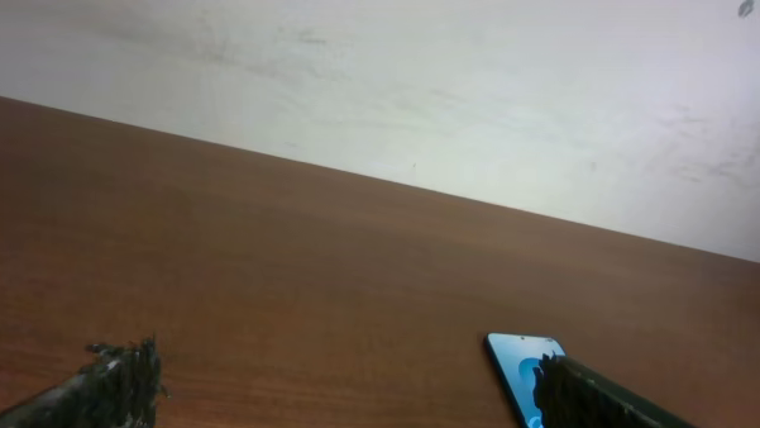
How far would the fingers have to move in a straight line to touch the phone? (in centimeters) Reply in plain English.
Measured at the fingertips, my distance to the phone is 30.9 centimetres.

